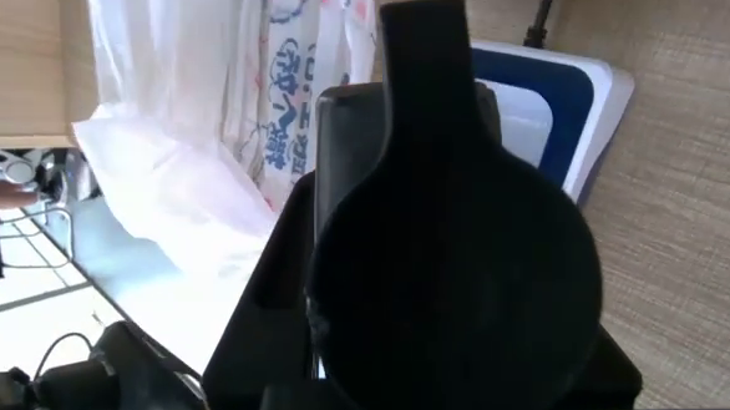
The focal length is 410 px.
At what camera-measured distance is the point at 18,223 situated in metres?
2.987

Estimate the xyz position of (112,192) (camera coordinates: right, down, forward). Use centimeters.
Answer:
(-17.8, -0.9, 28.0)

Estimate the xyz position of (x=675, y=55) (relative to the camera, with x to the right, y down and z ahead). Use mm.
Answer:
(141, -68, 188)

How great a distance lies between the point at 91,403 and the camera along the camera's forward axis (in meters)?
0.467

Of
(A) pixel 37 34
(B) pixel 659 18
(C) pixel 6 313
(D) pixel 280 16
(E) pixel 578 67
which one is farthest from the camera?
(C) pixel 6 313

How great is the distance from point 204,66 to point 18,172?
2.202 m

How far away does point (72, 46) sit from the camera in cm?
56.3

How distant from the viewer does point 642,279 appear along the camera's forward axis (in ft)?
0.675

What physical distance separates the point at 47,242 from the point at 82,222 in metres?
0.718

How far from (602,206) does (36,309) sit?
341.6cm

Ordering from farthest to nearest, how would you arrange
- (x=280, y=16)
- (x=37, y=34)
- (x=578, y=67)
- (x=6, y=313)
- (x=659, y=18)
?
(x=6, y=313)
(x=37, y=34)
(x=280, y=16)
(x=659, y=18)
(x=578, y=67)

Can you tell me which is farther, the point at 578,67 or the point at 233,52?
the point at 233,52

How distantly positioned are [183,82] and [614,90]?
336 mm

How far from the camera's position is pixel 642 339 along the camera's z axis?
0.209 m

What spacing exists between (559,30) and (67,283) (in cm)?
347.9

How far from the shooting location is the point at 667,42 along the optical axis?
0.189m

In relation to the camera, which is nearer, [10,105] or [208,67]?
[208,67]

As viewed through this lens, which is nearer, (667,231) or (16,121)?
(667,231)

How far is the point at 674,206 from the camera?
195 millimetres

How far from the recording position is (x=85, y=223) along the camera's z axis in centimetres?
261.7

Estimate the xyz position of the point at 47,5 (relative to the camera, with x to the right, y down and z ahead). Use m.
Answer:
(-0.448, -0.282, 0.557)

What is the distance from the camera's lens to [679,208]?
19.4 centimetres

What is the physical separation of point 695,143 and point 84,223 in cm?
317.2
